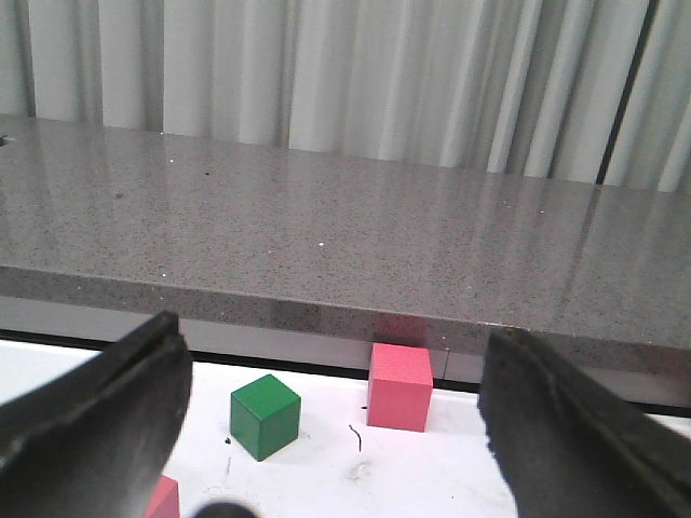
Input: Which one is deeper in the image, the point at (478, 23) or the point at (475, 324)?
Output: Of the two, the point at (475, 324) and the point at (478, 23), the farther is the point at (478, 23).
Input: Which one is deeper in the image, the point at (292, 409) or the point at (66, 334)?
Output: Of the two, the point at (66, 334) and the point at (292, 409), the farther is the point at (66, 334).
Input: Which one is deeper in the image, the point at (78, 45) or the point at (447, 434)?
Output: Of the two, the point at (447, 434) and the point at (78, 45), the farther is the point at (78, 45).
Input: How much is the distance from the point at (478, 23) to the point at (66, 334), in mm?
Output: The point at (478, 23) and the point at (66, 334) sit about 889mm from each other.
